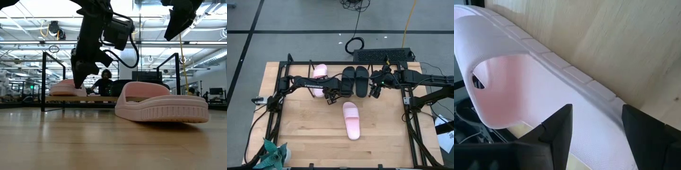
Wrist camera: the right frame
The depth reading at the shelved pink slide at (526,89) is 238 mm.
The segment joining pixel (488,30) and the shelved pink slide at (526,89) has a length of 93 mm.
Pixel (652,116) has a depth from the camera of 168 mm.
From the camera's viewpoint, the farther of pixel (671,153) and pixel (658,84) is pixel (658,84).
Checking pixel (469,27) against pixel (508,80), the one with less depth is pixel (469,27).
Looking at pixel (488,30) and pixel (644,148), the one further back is pixel (488,30).
